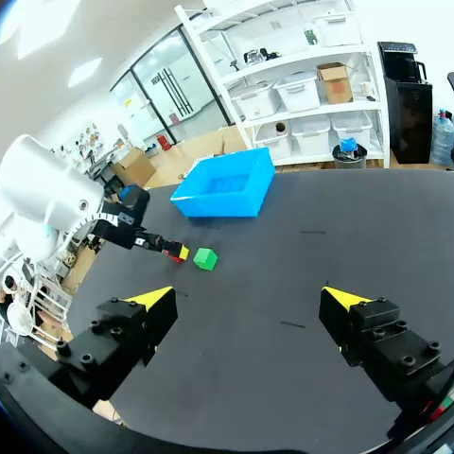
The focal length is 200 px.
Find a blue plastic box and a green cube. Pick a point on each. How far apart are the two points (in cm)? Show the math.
Blue plastic box: at (225, 185), depth ≈ 54.2 cm
Green cube: at (205, 257), depth ≈ 35.3 cm
Offset across the image ≈ 16.4 cm
Depth offset = 54.2 - 35.3 = 18.9 cm
Distance = √(offset across the image² + depth offset²) = √(16.4² + 18.9²) = 25.0 cm
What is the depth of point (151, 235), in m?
0.303
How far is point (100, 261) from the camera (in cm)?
56.4
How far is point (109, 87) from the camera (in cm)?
295.0
